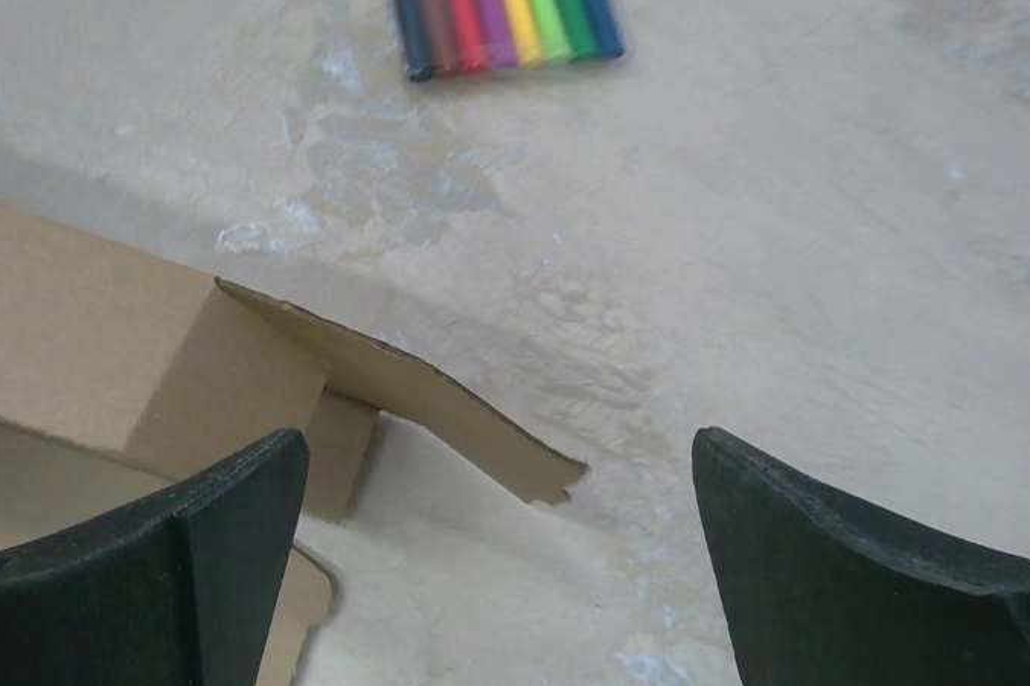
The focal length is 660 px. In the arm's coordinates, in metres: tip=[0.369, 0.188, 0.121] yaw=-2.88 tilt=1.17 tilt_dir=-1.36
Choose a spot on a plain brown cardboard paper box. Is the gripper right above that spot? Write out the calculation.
Plain brown cardboard paper box: pixel (67, 369)
Spot straight below the gripper: (464, 488)
Error right in the image ≈ -0.098 m
Error up in the image ≈ 0.016 m
Image right, in the arm's axes = (cos(yaw), sin(yaw)) = (cos(-2.88), sin(-2.88)) = (-0.966, -0.259)
Image up, in the arm's axes = (-sin(yaw), cos(yaw)) = (0.259, -0.966)
Move = error right · image right + error up · image up = -0.098 · (-0.966, -0.259) + 0.016 · (0.259, -0.966) = (0.099, 0.010) m
Goal = tip + move = (0.369, 0.188) + (0.099, 0.010) = (0.468, 0.198) m
Distance to move = √(0.099² + 0.010²) = 0.100 m
Lined up (within 0.02 m)? 0.100 ≥ 0.02, so no
